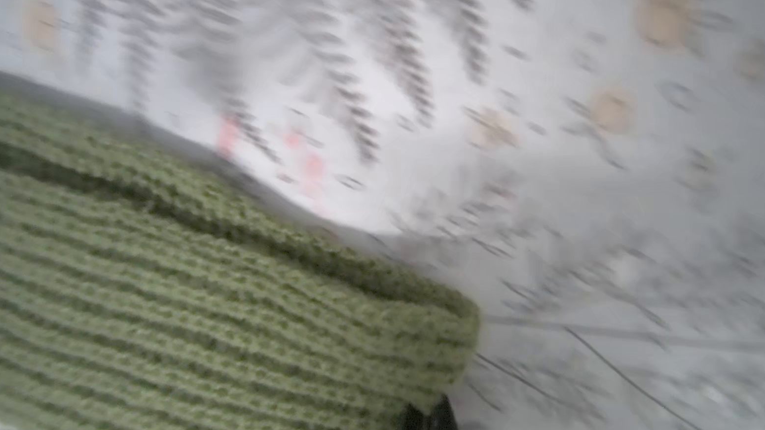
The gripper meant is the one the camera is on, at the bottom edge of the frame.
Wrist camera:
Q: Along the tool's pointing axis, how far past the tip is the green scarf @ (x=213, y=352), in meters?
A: Roughly 0.010 m.
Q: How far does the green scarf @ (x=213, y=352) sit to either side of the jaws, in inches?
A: 2.6 in to the left.
